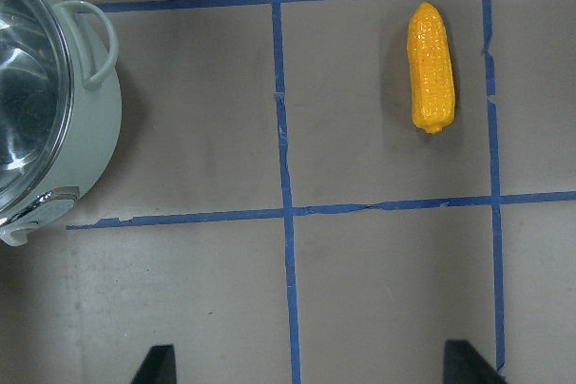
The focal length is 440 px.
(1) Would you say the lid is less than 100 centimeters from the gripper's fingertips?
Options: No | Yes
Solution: Yes
